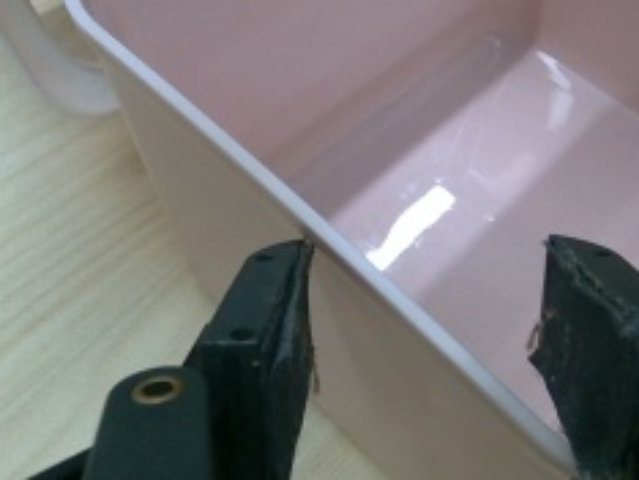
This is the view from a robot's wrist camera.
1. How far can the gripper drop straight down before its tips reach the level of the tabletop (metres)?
0.107m.
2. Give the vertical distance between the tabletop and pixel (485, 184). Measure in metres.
0.000m.
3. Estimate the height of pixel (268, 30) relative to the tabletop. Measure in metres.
0.077m.
